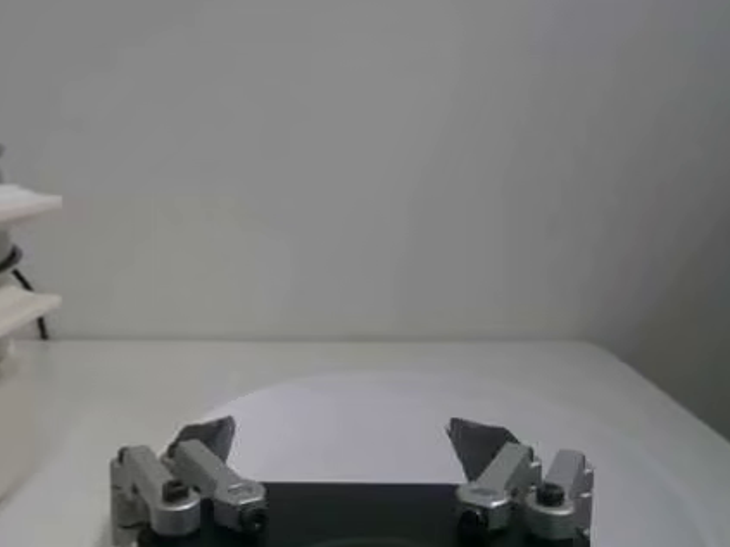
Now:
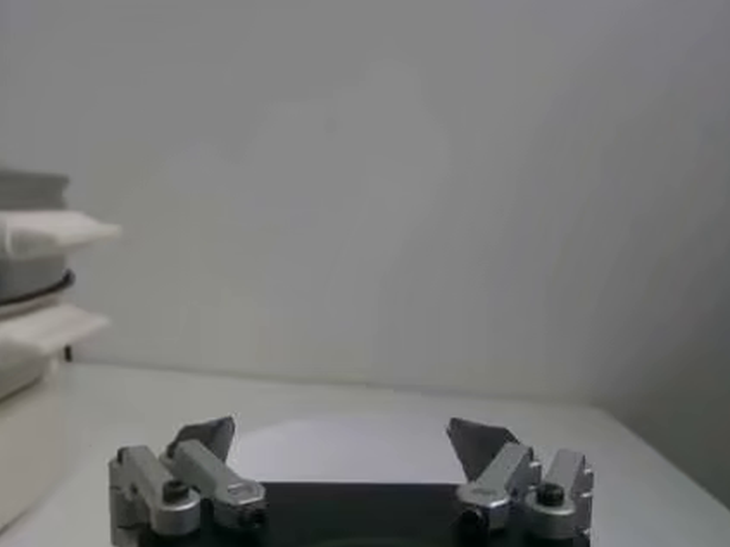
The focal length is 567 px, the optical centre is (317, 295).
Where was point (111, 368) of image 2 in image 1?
[90, 341]
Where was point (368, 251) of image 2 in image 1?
[347, 199]
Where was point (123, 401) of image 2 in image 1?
[102, 375]
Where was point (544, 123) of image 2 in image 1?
[527, 46]
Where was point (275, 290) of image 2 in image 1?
[252, 248]
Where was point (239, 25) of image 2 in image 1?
out of view
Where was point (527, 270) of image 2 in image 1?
[516, 207]
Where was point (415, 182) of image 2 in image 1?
[391, 121]
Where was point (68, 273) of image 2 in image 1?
[13, 249]
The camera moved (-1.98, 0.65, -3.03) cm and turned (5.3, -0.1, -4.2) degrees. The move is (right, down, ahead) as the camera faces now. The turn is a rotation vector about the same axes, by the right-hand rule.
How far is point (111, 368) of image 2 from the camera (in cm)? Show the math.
In image 1: (90, 341)
Lens distortion: small
Without the rotation = (90, 341) rotated by (-5.3, 0.1, 4.2) degrees = (84, 377)
Parallax in x = 84 - 111 = -27 px
Pixels from centre = 84 - 317 = -233 px
Depth = (focal length * move right - pixels from centre * move ahead) / parallax = (567 * (-1.98) - (-233) * (-3.03)) / (-27) = (-1122.66 - 705.99) / (-27) = -1828.65 / (-27) = 67.7 cm
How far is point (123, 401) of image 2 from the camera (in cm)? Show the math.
In image 1: (102, 375)
Lens distortion: small
Without the rotation = (102, 375) rotated by (-5.3, 0.1, 4.2) degrees = (92, 413)
Parallax in x = 92 - 123 = -31 px
Pixels from centre = 92 - 317 = -225 px
Depth = (focal length * move right - pixels from centre * move ahead) / parallax = (567 * (-1.98) - (-225) * (-3.03)) / (-31) = (-1122.66 - 681.75) / (-31) = -1804.41 / (-31) = 58.2 cm
